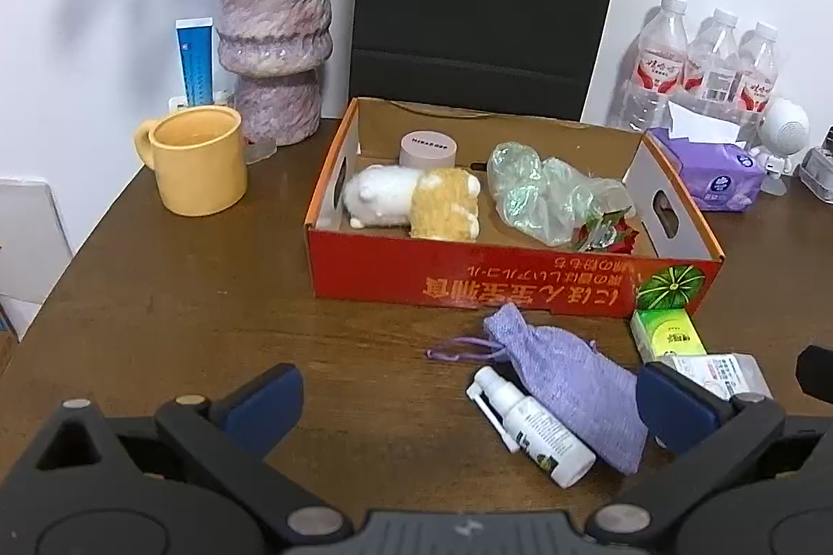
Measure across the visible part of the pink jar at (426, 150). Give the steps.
Real size: about 5.5 cm
Edge pixels: (399, 150), (456, 150)
Size in the image = 456 - 399 = 57 px
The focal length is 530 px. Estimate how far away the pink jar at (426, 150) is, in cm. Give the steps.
Distance from the camera = focal length * real size / size in the image = 530 * 5.5 / 57 = 51.1 cm
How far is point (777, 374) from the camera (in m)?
0.389
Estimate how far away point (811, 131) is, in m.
0.695
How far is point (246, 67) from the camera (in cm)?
49.2
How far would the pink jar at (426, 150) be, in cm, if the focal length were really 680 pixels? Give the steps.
Distance from the camera = focal length * real size / size in the image = 680 * 5.5 / 57 = 65.6 cm
